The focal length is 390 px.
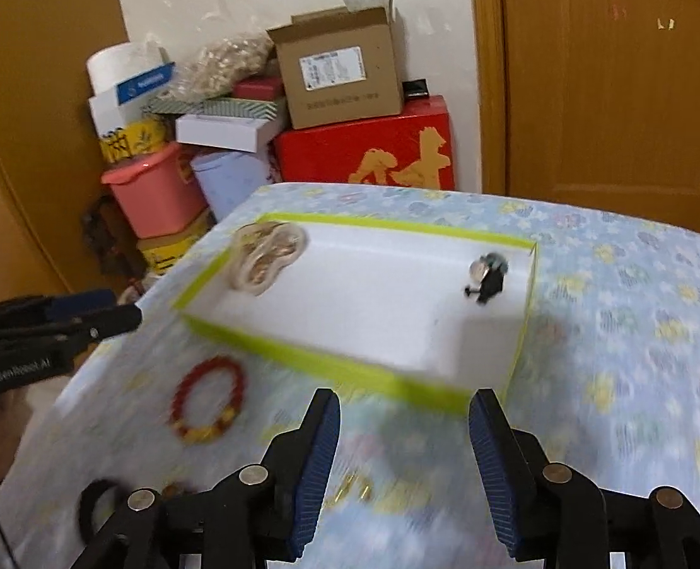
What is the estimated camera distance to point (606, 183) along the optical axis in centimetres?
89.5

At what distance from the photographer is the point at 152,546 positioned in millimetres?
54

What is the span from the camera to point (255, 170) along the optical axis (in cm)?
83.2

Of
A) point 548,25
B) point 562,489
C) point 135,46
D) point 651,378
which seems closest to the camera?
point 562,489

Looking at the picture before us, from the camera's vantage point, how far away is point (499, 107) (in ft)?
2.792

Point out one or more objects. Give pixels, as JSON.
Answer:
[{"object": "black ring", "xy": [99, 501]}]

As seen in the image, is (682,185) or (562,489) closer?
(562,489)

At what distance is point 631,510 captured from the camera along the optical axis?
0.056m

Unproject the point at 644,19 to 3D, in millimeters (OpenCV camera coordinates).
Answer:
(676, -670, 566)

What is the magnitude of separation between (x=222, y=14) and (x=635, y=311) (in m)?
1.087

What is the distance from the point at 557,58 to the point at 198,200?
0.956 metres

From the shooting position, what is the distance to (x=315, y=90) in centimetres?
76.9

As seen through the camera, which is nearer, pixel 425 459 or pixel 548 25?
pixel 425 459

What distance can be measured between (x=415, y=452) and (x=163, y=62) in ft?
3.798

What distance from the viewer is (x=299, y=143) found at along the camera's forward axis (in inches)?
32.93

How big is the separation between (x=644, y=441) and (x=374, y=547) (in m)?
0.174

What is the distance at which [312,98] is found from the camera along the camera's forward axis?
0.781 m

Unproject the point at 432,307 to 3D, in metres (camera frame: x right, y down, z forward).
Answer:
(0.064, 0.018, 0.300)
